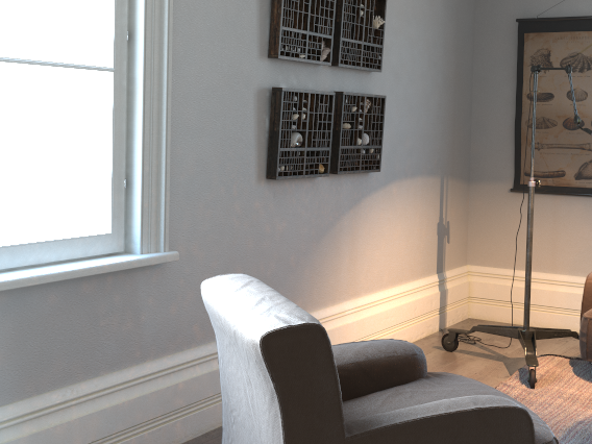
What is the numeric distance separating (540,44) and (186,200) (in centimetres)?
313

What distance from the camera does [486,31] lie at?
20.0 feet

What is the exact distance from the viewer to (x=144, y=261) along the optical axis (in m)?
3.43

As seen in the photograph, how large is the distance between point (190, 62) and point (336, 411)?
1814mm

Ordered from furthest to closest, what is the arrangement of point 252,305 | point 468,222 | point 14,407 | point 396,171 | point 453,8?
point 468,222 > point 453,8 > point 396,171 > point 14,407 > point 252,305

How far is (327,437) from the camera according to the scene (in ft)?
7.58

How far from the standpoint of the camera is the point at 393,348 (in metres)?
3.08

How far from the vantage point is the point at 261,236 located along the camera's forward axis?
13.7ft

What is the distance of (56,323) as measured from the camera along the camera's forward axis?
319 cm

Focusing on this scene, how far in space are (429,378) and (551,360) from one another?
2.16 meters

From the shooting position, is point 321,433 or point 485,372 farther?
point 485,372

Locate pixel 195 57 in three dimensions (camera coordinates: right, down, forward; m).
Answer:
(-0.40, -0.66, 3.69)

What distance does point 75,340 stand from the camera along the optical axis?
327 cm

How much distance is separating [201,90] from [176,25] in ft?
0.96

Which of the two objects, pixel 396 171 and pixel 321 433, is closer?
pixel 321 433

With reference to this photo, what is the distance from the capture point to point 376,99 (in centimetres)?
486

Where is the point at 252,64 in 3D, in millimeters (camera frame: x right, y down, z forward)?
(-189, -691, 4019)

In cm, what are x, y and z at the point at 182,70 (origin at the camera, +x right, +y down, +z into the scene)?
(-44, -60, 363)

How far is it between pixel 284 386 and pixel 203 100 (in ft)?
5.78

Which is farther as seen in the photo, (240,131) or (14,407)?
(240,131)

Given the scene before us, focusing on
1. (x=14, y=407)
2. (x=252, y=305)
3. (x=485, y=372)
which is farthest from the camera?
(x=485, y=372)

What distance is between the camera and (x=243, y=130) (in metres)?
4.00

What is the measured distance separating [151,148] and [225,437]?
1.13 meters
